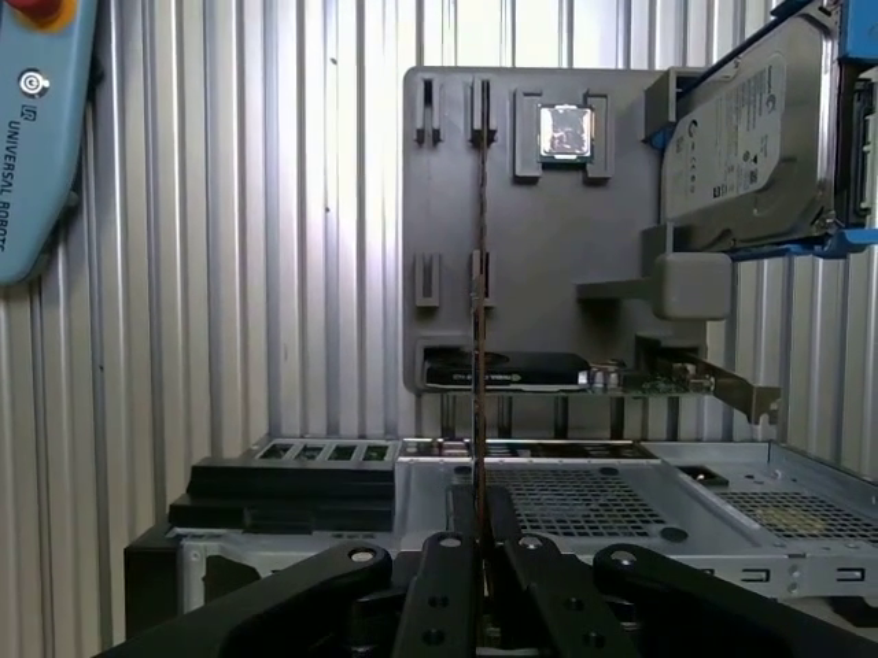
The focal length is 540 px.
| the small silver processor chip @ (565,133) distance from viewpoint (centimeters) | 34 |
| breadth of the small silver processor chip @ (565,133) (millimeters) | 34 |
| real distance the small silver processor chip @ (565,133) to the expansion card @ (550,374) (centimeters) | 16 |
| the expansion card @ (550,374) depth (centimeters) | 29 |
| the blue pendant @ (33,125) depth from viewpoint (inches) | 13 |
